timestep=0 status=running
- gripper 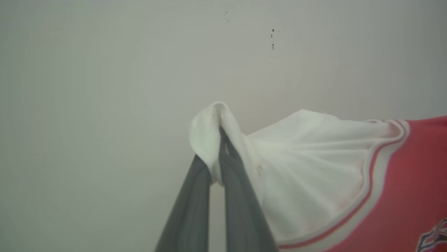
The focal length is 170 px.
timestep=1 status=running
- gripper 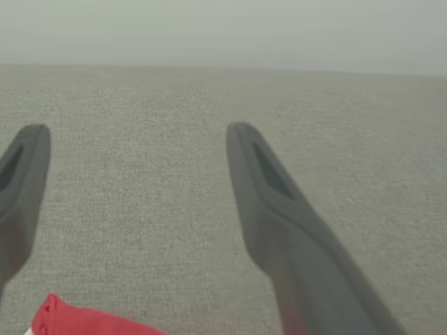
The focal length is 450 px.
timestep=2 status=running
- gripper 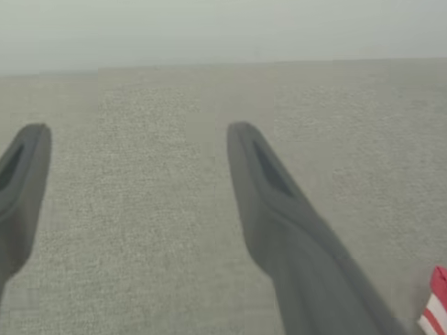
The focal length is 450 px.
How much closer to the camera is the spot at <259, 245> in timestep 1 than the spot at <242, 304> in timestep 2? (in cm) 15.6 centimeters
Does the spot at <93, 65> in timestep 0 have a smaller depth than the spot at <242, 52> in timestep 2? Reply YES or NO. YES
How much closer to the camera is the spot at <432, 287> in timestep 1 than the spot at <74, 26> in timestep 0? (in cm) 4.8 centimeters
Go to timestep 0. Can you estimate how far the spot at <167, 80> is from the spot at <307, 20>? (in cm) 38.0 centimeters
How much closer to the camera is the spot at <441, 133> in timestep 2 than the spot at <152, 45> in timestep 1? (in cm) 22.9 centimeters
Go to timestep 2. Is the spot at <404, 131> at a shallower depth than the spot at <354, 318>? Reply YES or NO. NO
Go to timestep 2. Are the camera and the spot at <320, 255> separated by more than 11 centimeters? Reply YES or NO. NO
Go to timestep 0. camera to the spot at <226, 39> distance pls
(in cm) 40.5 centimeters
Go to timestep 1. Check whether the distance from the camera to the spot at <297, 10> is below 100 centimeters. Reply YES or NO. YES
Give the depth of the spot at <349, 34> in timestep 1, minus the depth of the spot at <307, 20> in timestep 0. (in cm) 25.7 centimeters
